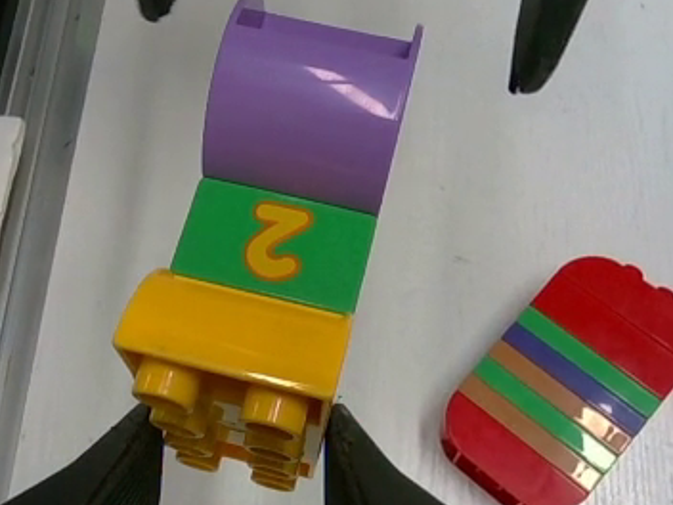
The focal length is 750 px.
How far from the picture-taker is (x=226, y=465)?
32.6cm

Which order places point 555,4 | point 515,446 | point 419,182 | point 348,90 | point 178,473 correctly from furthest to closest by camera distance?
point 419,182, point 178,473, point 515,446, point 555,4, point 348,90

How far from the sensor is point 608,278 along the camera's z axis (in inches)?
12.59

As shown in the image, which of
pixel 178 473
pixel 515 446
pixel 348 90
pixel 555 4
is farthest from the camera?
pixel 178 473

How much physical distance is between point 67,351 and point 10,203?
0.094 m

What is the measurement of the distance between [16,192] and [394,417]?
9.21 inches

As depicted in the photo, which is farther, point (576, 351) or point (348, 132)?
point (576, 351)

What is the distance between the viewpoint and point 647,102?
15.44 inches

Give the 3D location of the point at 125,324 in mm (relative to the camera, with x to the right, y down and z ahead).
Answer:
(-31, 10, 106)

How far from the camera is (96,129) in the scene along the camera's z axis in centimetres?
40.8

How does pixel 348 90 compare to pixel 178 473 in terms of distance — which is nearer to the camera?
pixel 348 90

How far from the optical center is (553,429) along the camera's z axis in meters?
0.295

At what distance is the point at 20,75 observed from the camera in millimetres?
424

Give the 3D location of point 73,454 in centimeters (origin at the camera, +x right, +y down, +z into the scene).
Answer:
(-12.3, 9.4, 33.3)

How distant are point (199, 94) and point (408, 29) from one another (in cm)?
11.7

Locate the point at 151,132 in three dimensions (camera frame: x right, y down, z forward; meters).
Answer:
(-0.099, -0.063, 0.404)

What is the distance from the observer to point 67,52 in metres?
0.432

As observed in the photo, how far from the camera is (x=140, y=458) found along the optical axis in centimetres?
11.3

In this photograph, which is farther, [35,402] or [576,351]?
[35,402]

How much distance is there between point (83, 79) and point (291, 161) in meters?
0.336

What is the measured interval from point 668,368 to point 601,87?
15.9cm

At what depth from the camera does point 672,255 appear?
1.171 feet

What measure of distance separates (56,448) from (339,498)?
268 mm
